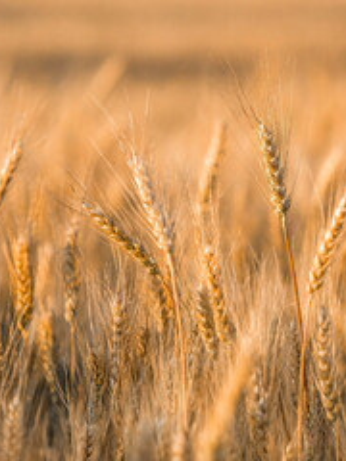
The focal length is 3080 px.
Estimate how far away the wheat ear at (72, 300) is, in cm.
255.4
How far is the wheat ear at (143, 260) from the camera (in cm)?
244.6
